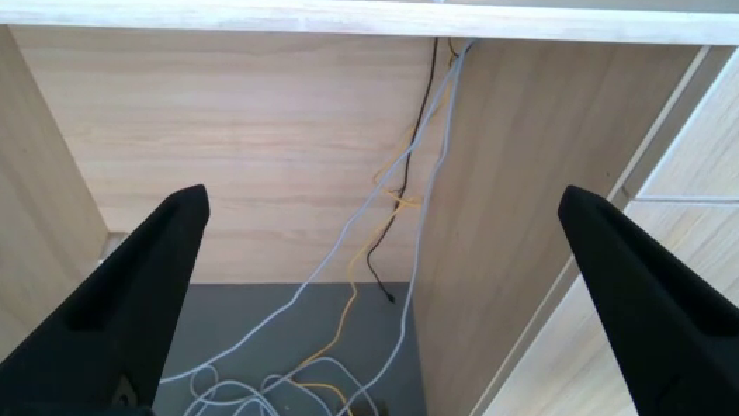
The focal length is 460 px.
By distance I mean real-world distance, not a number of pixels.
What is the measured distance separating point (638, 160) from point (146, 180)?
2.840ft

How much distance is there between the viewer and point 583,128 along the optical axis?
17.33 inches

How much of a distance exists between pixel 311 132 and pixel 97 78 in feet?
1.213

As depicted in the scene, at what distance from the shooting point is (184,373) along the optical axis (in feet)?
3.339

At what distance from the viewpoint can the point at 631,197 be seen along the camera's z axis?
0.391m

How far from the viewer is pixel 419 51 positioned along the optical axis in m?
0.774

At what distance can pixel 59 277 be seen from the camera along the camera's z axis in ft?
2.712

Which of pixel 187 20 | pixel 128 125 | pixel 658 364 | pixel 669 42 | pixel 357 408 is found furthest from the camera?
pixel 357 408

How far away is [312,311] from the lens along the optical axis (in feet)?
3.711

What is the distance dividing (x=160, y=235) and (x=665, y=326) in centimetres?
10.4

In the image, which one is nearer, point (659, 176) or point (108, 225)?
point (659, 176)

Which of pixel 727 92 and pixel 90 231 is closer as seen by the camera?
pixel 727 92

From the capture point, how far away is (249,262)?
3.700 feet

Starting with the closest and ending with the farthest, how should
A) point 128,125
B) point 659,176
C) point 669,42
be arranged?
point 669,42
point 659,176
point 128,125

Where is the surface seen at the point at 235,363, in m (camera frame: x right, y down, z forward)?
(-0.310, 0.356, 1.045)

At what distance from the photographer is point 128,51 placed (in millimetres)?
741

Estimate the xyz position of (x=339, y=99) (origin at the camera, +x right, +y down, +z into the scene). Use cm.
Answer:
(-5.7, -18.9, 82.7)

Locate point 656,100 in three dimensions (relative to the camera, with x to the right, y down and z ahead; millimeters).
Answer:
(207, -78, 349)

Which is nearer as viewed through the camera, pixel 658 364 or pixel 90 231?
pixel 658 364

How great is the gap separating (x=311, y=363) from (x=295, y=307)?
0.480ft

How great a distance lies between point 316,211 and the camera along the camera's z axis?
40.04 inches

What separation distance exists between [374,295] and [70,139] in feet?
2.420

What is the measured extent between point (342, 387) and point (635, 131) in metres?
0.847
